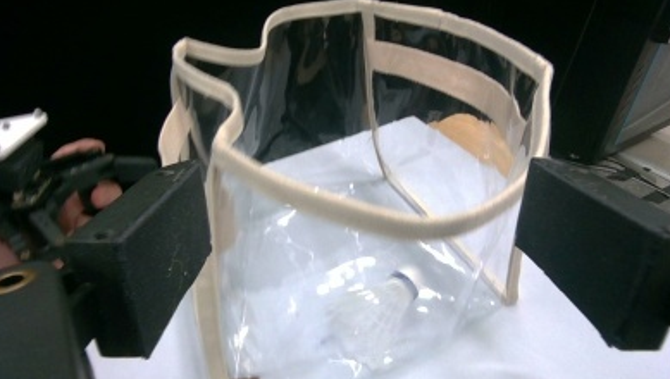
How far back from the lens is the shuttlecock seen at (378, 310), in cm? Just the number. 32
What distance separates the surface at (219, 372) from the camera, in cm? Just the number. 22
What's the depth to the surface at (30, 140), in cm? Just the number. 30
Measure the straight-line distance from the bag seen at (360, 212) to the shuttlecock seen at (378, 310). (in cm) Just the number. 22
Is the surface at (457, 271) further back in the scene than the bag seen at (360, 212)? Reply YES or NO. YES
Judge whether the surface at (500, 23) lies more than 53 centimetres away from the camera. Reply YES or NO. YES
